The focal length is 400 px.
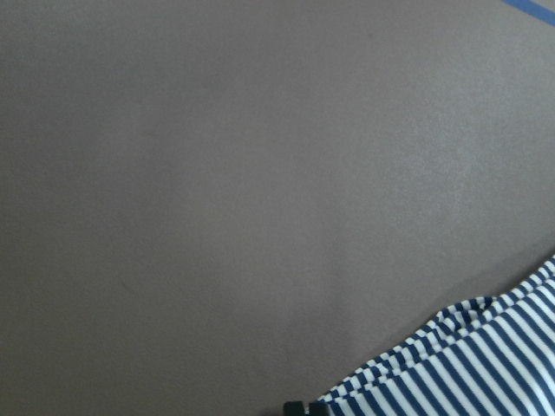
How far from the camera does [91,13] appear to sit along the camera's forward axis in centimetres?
19.3

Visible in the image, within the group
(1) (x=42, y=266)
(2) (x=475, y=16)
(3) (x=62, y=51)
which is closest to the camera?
(1) (x=42, y=266)

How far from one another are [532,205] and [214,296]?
0.158 meters

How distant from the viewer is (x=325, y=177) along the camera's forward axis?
7.35 inches

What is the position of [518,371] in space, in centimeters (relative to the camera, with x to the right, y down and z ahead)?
(9.8, 6.6, 16.4)

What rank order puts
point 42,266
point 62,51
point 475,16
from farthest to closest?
point 475,16 > point 62,51 > point 42,266

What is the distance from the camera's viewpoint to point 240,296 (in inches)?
6.60

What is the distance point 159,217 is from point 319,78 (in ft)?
0.338

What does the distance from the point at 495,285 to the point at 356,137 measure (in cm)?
9.3

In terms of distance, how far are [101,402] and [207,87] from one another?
0.460 ft

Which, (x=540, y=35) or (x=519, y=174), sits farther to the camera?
(x=540, y=35)

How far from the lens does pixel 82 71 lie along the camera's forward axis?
184 mm

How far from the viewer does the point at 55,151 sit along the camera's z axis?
17.3 centimetres

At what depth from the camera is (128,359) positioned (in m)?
0.156

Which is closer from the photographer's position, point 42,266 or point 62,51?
point 42,266

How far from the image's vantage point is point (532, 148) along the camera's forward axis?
20.6 cm

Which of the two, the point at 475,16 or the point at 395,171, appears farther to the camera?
the point at 475,16

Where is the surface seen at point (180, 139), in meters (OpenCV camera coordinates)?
(-0.044, -0.032, 0.182)

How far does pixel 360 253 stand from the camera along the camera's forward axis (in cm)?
17.9

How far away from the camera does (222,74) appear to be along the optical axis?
194 millimetres

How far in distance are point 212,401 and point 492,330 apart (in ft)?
0.396

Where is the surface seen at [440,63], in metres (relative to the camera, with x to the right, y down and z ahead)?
(0.086, -0.077, 0.212)

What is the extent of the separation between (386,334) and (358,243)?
0.133 ft
